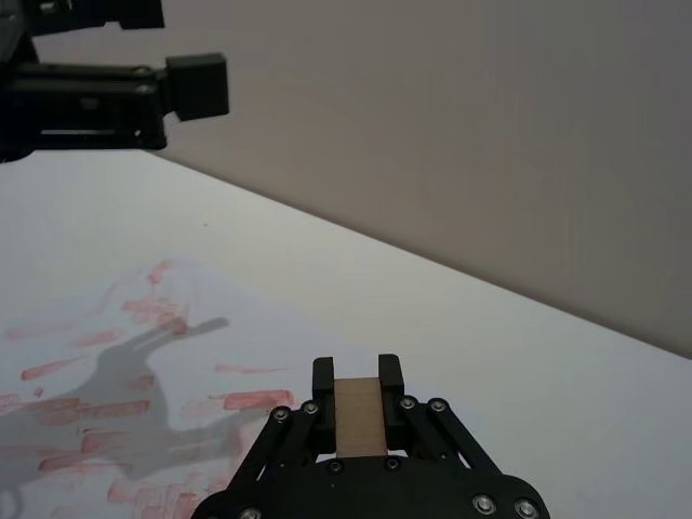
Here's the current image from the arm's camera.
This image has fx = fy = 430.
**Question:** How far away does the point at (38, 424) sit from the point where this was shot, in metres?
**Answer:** Maybe 0.233 m.

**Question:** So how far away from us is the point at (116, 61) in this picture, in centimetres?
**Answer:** Somewhere near 52.8 cm.

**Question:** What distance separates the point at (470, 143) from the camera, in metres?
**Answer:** 0.365 m, roughly.

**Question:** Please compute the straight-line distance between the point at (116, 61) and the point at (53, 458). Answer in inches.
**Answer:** That's roughly 19.3 in.

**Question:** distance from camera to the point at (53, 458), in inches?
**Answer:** It's roughly 8.6 in from the lens.

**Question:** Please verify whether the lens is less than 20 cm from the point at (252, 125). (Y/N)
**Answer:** N

